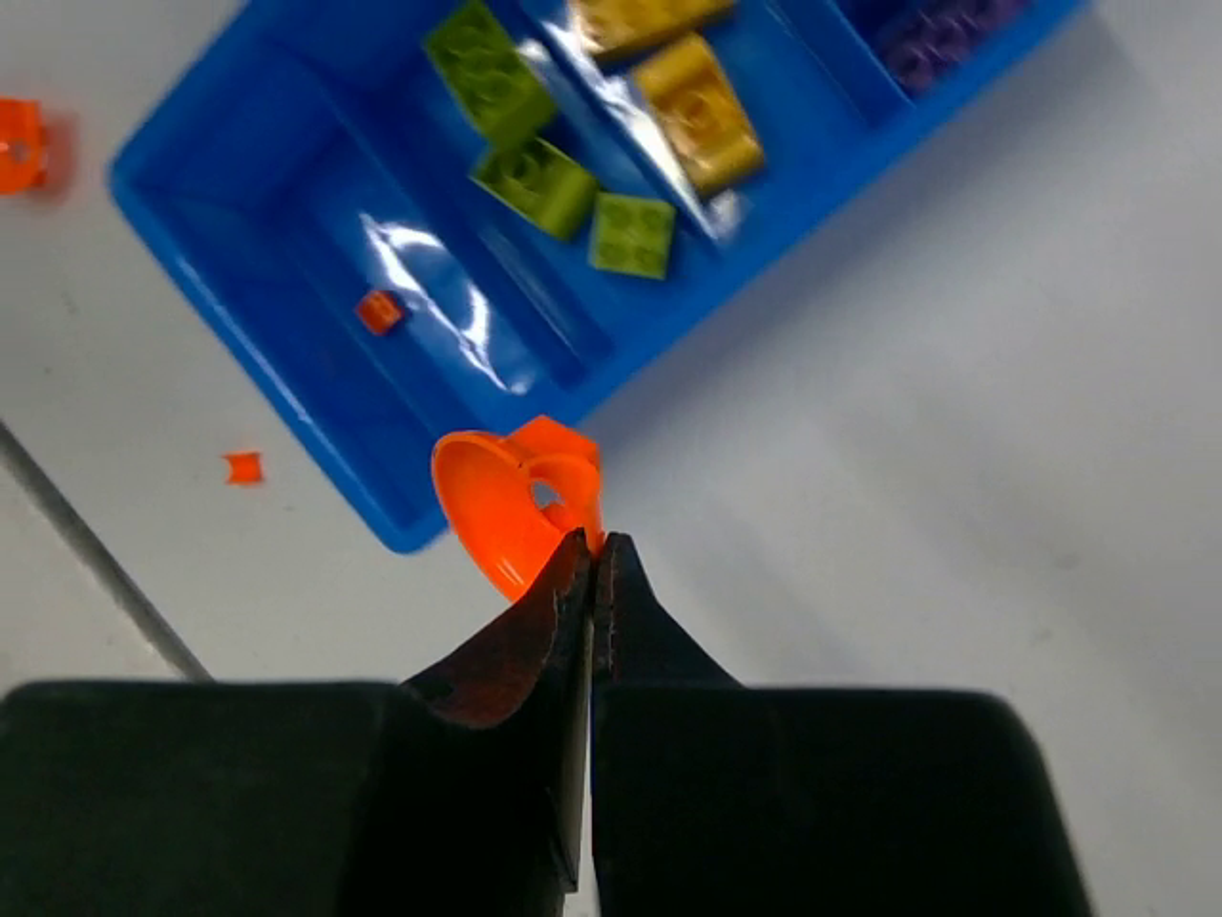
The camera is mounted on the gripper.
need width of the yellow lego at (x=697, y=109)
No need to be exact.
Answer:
0.03 metres
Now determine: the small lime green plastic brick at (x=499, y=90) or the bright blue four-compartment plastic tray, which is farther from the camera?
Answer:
the bright blue four-compartment plastic tray
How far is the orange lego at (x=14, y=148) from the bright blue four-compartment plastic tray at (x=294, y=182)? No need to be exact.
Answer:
0.15 metres
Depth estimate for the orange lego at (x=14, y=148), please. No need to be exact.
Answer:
0.38 metres
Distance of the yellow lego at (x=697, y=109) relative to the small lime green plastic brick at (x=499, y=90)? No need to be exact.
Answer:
0.08 metres
